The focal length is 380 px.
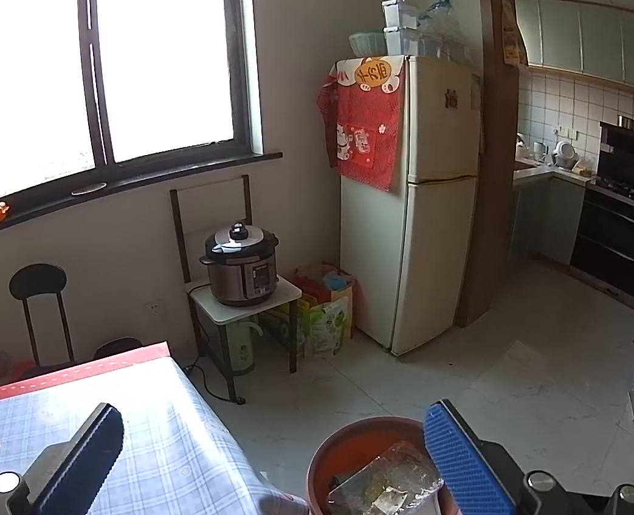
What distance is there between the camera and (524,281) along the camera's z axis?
2.508 metres

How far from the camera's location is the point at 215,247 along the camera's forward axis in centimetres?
133.9

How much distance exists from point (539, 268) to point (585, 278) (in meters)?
0.431

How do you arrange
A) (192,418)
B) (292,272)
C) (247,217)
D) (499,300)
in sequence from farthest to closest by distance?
1. (499,300)
2. (292,272)
3. (247,217)
4. (192,418)

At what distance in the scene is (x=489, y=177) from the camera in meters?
1.671

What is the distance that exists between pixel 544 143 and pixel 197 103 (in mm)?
3053

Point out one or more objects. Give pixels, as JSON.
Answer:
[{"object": "clear plastic wrapper", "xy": [385, 492]}]

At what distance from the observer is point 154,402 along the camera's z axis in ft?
1.881

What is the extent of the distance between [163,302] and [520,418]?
5.560 feet

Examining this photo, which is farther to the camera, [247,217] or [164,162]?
[247,217]

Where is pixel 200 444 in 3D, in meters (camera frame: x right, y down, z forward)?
(-0.163, 0.269, 0.472)

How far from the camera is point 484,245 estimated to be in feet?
6.003

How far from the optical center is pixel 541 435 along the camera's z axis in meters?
1.268

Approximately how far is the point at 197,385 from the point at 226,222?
2.480 feet

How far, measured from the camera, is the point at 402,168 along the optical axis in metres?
1.439

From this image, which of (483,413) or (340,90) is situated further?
(340,90)

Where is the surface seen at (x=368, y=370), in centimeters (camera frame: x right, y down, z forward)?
(24.8, 52.5, 170.0)

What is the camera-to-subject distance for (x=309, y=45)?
1588 mm
